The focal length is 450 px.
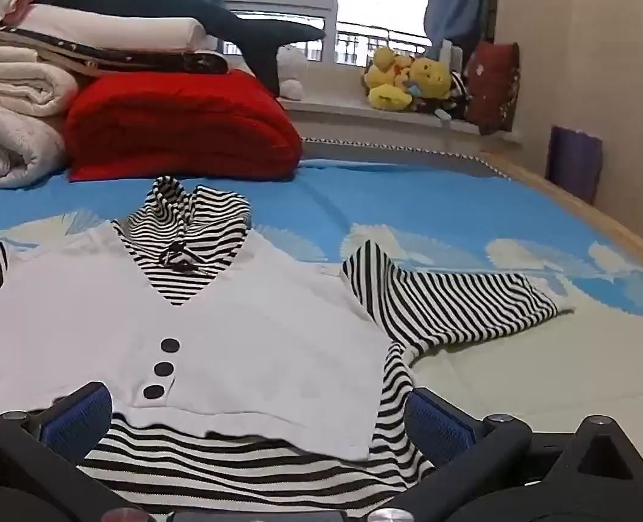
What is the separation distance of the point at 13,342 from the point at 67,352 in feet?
0.241

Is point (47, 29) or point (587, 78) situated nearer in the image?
point (47, 29)

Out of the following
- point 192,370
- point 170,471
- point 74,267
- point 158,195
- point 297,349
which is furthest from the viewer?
point 158,195

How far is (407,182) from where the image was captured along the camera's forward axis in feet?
3.978

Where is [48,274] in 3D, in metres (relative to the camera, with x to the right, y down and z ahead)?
(-0.382, 0.016, 0.554)

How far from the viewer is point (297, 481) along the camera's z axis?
0.321m

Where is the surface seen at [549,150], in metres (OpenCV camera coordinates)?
(0.867, -0.416, 1.514)

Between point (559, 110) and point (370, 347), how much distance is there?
1.487m

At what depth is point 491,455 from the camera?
0.076 m

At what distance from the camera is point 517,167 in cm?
148.9

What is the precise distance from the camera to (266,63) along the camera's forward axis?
3.845 feet

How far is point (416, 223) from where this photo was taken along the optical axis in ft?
3.070

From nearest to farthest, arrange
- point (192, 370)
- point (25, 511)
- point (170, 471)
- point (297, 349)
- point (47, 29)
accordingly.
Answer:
point (25, 511), point (170, 471), point (192, 370), point (297, 349), point (47, 29)

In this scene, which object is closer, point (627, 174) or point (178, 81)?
point (178, 81)

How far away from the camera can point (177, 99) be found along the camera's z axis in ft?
3.076

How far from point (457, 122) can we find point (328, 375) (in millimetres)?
1445

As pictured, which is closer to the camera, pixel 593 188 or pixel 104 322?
pixel 104 322

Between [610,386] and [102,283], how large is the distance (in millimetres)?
691

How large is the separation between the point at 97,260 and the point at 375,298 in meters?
0.404

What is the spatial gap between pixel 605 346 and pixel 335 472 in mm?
488

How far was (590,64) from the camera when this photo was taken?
1340mm

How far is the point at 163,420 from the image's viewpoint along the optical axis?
35.8cm

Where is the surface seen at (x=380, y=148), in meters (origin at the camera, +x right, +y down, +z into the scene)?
(0.212, -0.397, 1.560)
